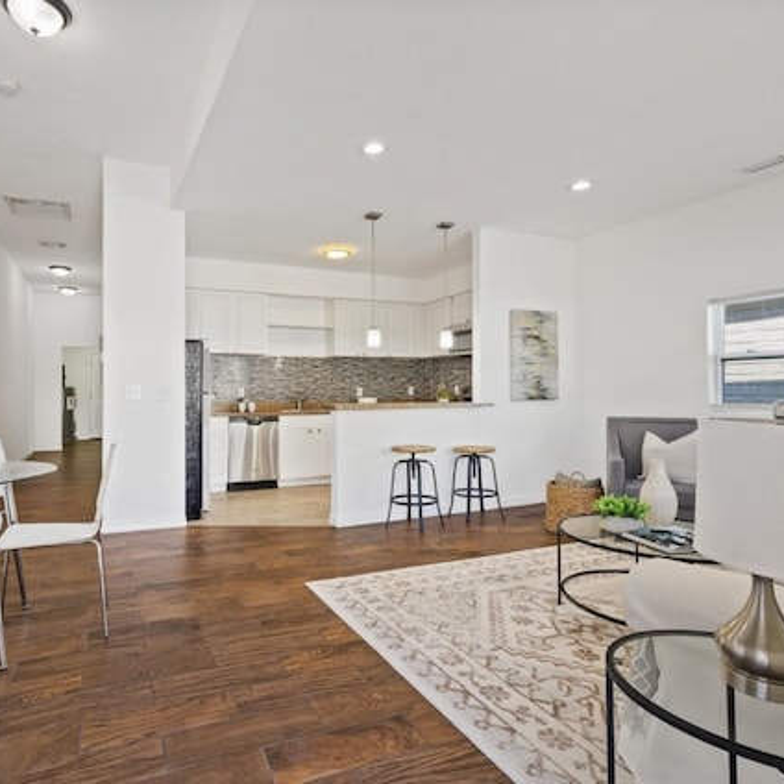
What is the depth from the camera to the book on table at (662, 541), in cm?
253.7
